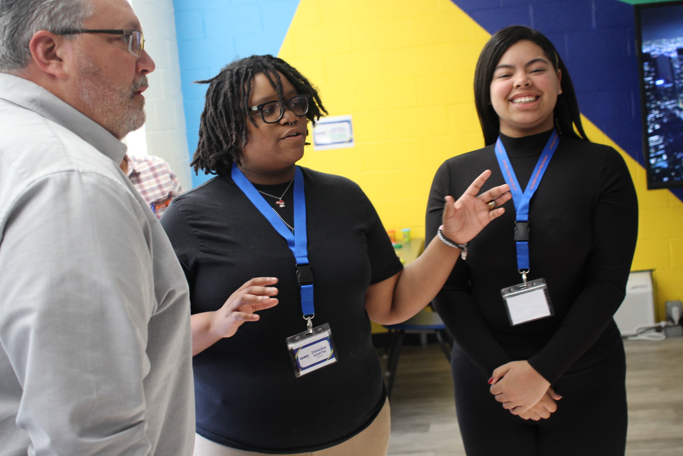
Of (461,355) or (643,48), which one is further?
(643,48)

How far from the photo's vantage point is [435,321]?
3.34 meters

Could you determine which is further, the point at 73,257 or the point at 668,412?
the point at 668,412

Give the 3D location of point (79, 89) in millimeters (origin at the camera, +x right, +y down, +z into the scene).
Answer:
(-389, -205, 903)

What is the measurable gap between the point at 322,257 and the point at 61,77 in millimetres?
658

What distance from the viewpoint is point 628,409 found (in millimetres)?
3102

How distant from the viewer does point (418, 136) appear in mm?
4266

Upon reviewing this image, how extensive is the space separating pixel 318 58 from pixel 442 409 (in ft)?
8.25

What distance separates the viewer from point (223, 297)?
1.32m

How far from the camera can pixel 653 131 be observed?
3756mm

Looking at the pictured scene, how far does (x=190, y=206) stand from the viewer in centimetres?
138

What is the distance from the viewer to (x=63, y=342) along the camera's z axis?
2.37ft

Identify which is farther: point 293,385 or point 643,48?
point 643,48

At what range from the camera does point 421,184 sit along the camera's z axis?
14.1 feet

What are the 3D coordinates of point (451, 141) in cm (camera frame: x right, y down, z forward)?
(78, -61, 424)

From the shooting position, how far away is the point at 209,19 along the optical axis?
435 cm

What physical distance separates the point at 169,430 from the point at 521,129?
3.67 feet

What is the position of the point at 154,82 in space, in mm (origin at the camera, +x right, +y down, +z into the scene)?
(-1259, -984, 4094)

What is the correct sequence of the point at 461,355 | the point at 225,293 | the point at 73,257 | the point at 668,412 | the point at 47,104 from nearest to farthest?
1. the point at 73,257
2. the point at 47,104
3. the point at 225,293
4. the point at 461,355
5. the point at 668,412

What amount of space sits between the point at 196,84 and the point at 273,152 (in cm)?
335

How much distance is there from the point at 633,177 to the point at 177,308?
3.95 meters

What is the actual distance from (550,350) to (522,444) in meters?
0.25

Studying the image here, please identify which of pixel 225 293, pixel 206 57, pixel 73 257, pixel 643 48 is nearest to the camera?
pixel 73 257
